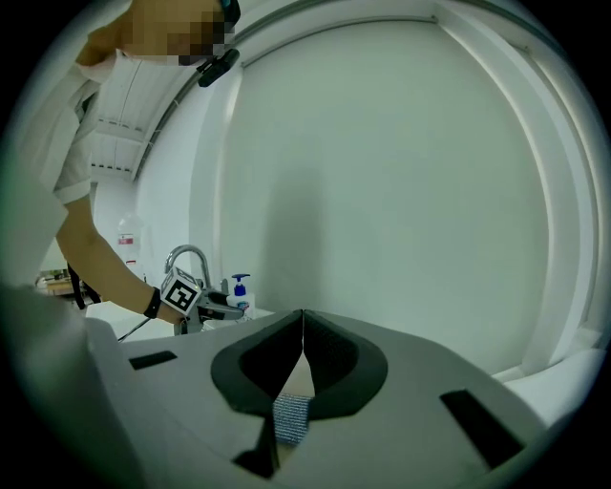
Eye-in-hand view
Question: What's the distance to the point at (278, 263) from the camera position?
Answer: Roughly 54.3 centimetres.

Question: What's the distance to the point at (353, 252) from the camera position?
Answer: Roughly 42.4 centimetres.

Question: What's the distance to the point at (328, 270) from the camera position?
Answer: Roughly 45.7 centimetres.

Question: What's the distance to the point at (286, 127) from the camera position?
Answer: Roughly 52.7 centimetres.

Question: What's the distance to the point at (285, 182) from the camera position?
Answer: Roughly 52.7 centimetres.

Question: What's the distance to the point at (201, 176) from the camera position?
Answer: Roughly 63.3 centimetres.

